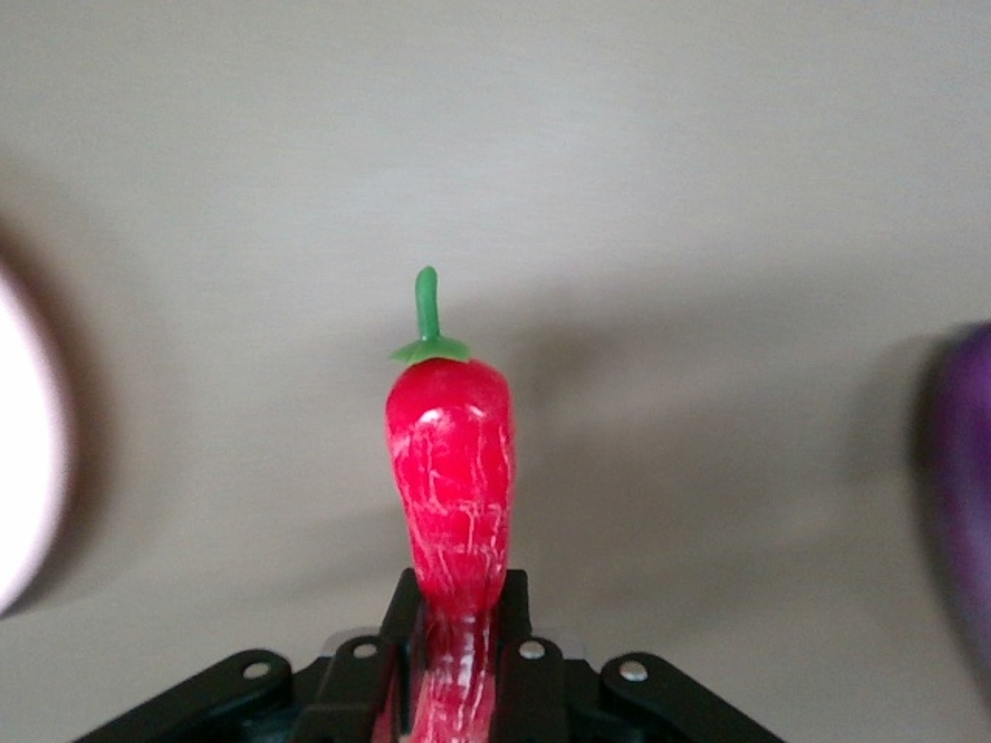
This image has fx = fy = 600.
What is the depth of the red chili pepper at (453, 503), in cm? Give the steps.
Actual span ≈ 2.2 cm
Opposite edges: (405, 507), (510, 499)
Span in the image = √((510 - 405)² + (507 - 499)²) = 105 px
Depth = focal length × actual span / span in the image = 600 × 2.2 / 105 = 12.6 cm
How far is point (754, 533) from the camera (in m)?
0.226
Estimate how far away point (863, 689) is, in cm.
23.7
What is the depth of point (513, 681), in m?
0.105
